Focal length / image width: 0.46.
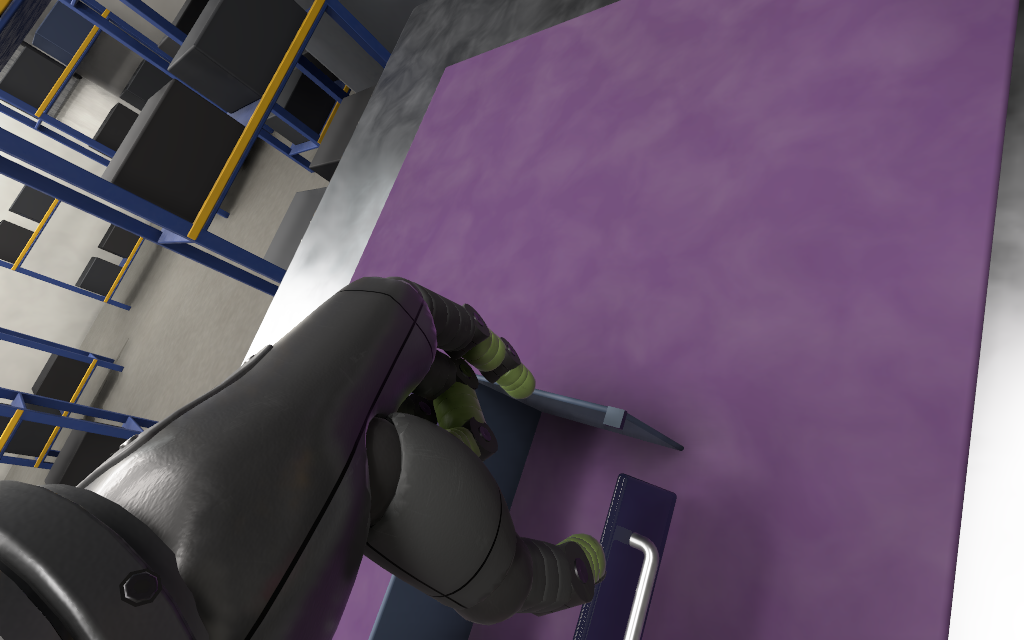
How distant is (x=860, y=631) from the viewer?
0.19 meters

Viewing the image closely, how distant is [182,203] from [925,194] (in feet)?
5.69

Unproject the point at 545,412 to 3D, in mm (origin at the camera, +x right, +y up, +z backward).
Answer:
(22, -61, -321)

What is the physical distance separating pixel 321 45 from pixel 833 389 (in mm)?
2456

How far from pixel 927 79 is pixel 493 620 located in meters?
0.34

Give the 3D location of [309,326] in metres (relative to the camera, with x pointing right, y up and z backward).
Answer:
(-0.046, -0.001, -0.111)

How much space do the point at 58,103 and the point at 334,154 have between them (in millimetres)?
3828

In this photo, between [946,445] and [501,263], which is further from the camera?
[501,263]

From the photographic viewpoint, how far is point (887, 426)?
214 millimetres

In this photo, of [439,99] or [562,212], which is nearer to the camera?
[562,212]

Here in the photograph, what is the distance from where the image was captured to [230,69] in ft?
5.00

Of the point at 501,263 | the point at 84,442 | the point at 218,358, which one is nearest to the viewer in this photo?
the point at 501,263

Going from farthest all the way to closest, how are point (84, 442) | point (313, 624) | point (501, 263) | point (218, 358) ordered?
point (218, 358), point (84, 442), point (501, 263), point (313, 624)

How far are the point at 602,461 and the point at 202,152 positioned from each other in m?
1.67

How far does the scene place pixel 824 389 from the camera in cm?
23.4

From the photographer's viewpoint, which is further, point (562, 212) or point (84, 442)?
point (84, 442)

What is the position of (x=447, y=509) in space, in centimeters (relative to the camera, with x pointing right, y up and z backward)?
(-1.3, -3.8, -9.7)

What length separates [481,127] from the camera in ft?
1.68

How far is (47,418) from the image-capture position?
89.17 inches

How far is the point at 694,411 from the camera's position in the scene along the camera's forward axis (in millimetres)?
266

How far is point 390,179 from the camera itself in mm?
611

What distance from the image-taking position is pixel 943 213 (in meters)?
0.23

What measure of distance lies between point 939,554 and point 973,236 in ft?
0.46
